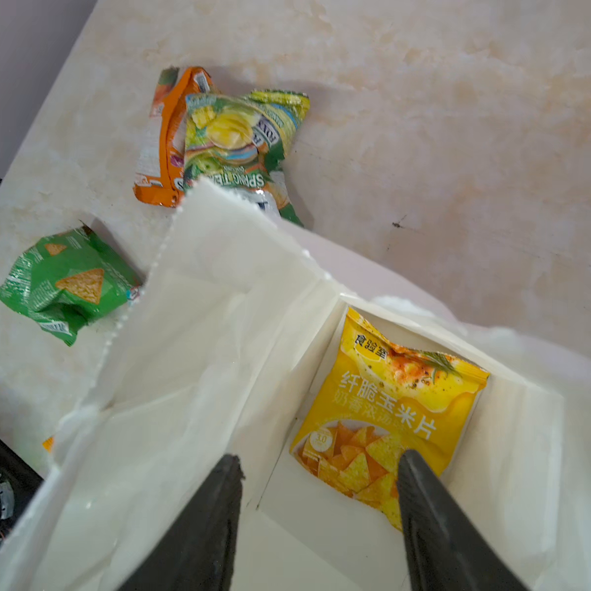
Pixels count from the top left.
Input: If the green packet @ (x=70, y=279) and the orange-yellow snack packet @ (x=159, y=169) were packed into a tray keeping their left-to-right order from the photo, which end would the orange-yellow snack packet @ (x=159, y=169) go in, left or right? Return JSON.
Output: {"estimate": "right"}
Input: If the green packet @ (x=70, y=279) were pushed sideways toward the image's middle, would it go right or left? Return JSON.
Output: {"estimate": "right"}
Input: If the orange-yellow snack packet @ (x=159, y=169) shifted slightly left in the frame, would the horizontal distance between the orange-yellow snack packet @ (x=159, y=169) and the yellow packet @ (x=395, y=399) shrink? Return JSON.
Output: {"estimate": "no"}
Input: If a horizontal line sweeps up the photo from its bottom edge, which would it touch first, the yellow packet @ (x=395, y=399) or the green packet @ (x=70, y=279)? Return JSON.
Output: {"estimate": "the yellow packet"}
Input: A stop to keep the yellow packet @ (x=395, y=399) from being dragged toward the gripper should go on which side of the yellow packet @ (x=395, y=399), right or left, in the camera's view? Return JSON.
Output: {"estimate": "left"}
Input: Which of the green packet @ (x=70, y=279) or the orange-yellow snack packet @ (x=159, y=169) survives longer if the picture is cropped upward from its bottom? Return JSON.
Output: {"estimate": "the orange-yellow snack packet"}
